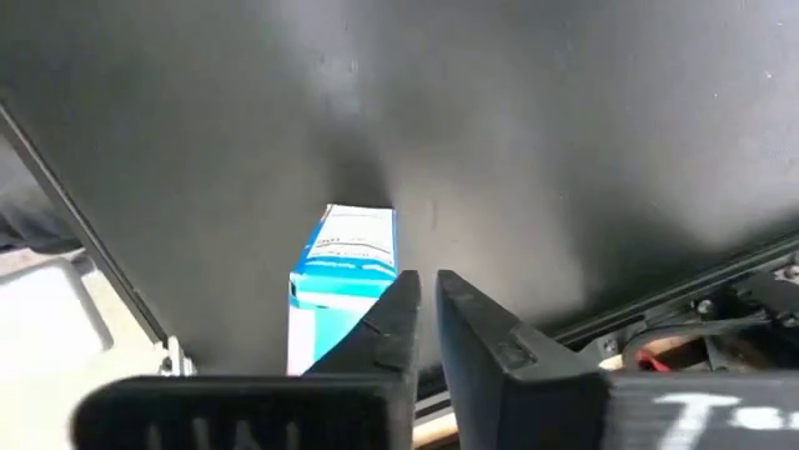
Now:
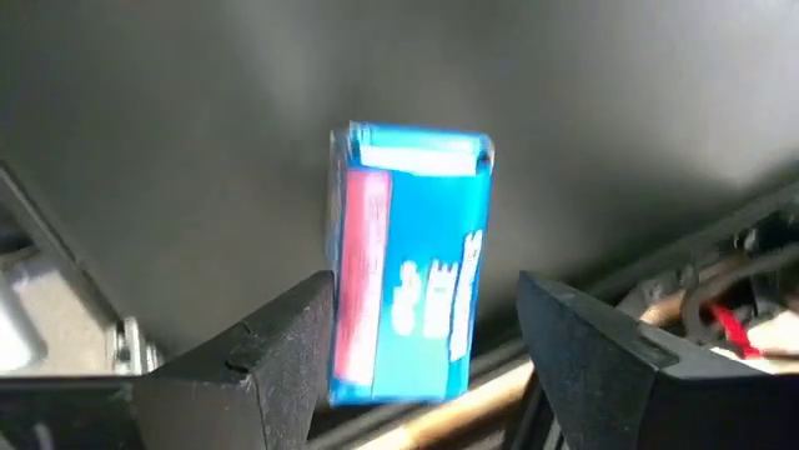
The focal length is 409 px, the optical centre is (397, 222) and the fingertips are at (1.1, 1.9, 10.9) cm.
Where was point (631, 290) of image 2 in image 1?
[588, 342]
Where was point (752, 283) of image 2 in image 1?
[706, 344]
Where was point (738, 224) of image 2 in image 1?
[697, 290]
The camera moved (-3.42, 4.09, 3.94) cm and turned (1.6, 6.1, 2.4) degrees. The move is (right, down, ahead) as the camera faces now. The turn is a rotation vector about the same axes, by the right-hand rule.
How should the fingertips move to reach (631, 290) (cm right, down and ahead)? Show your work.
In image 1: (588, 342)
Lens distortion: small
Corrected for the turn = (588, 342) rotated by (-1.6, -6.1, -2.4) degrees = (543, 342)
Parallax in x = 543 − 631 = -88 px
Pixels from centre = 543 − 397 = 146 px
Depth = (focal length × move right − pixels from centre × move ahead) / parallax = (409 × (-3.42) − 146 × 3.94) / (-88) = (-1398.78 − 575.24) / (-88) = -1974.02 / (-88) = 22.4 cm
Right of the camera = (x − centre x) × depth / focal length = (631 − 397) × 22.4 / 409 = 12.8 cm
Down from the camera = (y − centre y) × depth / focal length = (290 − 222) × 22.4 / 409 = 3.7 cm
Offset = (right, down, depth) − fingertips = (12.8, 3.7, 22.4) − (1.1, 1.9, 10.9) = (11.7, 1.8, 11.5) cm
Between the fingers? no
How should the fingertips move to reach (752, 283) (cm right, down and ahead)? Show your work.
In image 1: (706, 344)
Lens distortion: small
Corrected for the turn = (706, 344) rotated by (-1.6, -6.1, -2.4) degrees = (649, 336)
Parallax in x = 649 − 752 = -103 px
Pixels from centre = 649 − 397 = 252 px
Depth = (focal length × move right − pixels from centre × move ahead) / parallax = (409 × (-3.42) − 252 × 3.94) / (-103) = (-1398.78 − 992.88) / (-103) = -2391.66 / (-103) = 23.2 cm
Right of the camera ≈ 20.4 cm
Down from the camera ≈ 3.5 cm
Offset = (right, down, depth) − fingertips = (20.4, 3.5, 23.2) − (1.1, 1.9, 10.9) = (19.3, 1.6, 12.3) cm
Between the fingers? no
